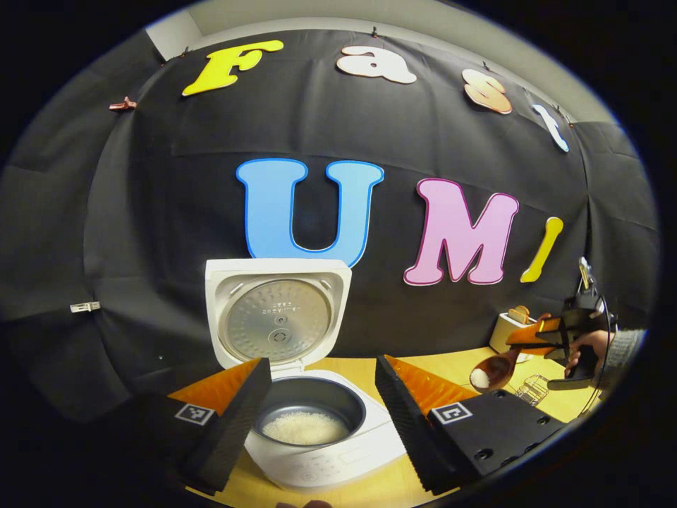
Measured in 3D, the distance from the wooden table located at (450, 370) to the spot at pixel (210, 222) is eighty-nine centimetres.
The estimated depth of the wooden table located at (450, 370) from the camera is sixty centimetres.
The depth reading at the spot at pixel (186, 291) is fifty-four centimetres.
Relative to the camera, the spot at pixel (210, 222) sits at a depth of forty-nine centimetres.
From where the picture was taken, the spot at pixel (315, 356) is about forty-two centimetres away.
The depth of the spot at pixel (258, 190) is forty-eight centimetres.
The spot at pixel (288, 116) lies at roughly forty-five centimetres from the camera.
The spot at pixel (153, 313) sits fifty centimetres from the camera.
